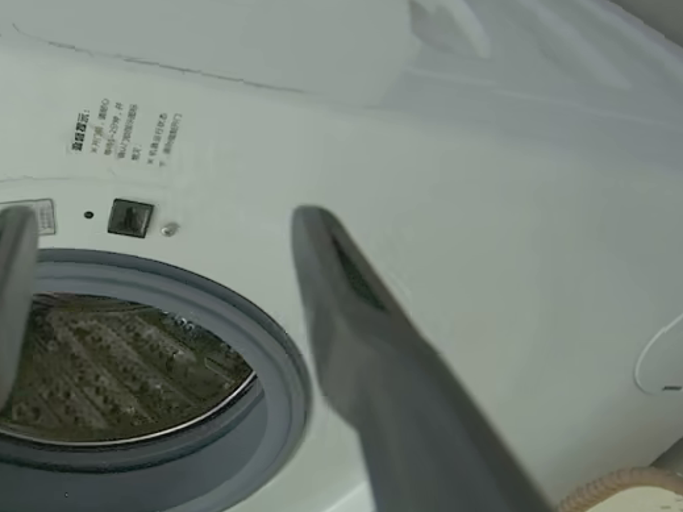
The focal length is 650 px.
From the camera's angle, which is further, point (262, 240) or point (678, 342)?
point (678, 342)

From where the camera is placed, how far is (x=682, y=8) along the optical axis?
659 mm

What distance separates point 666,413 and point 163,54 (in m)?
0.457

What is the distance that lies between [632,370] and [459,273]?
174mm

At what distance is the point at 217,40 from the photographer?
31.0 centimetres

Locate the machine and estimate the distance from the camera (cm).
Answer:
(240,53), 30.9 cm

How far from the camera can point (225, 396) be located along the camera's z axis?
631 mm

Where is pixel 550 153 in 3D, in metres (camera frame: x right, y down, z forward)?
(0.100, -0.052, 0.359)

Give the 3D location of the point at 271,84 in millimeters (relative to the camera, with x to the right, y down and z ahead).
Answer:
(-30, -77, 293)

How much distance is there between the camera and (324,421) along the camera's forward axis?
0.513 m

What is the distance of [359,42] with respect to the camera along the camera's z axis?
37.6cm

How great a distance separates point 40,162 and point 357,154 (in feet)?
0.499

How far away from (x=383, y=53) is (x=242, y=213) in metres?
0.127

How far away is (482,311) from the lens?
42.7cm

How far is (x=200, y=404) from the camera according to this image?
2.153 ft

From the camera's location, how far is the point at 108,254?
0.356 metres

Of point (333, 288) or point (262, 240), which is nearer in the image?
point (333, 288)

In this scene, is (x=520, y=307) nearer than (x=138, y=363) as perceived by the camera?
Yes
